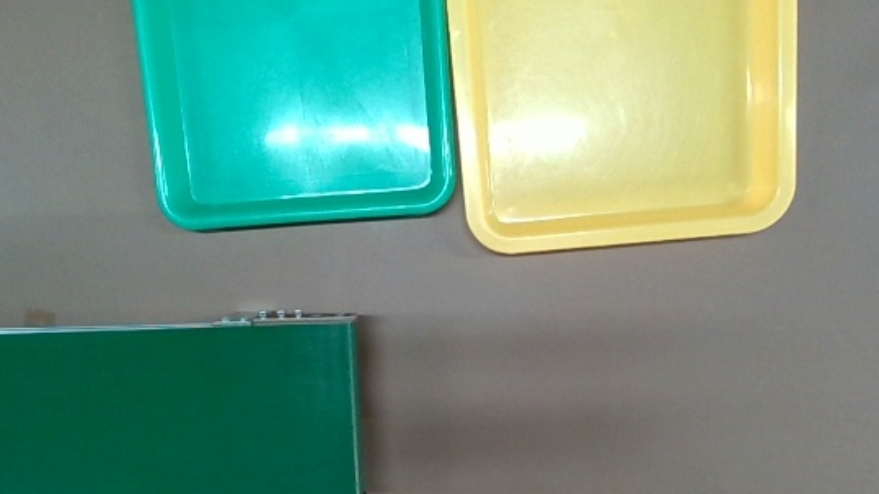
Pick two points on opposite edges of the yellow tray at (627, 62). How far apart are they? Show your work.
True span: about 26.7 cm
Edges: (455, 94), (795, 94)
Span in pixels = 795 - 455 = 340 px
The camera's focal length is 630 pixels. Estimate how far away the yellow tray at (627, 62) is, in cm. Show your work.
Depth = focal length * true span / span in pixels = 630 * 26.7 / 340 = 49.5 cm
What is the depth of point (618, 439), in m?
0.569
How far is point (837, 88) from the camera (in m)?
0.509
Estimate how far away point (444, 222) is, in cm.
54.5
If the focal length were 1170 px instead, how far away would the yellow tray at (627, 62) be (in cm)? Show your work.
Depth = focal length * true span / span in pixels = 1170 * 26.7 / 340 = 91.9 cm
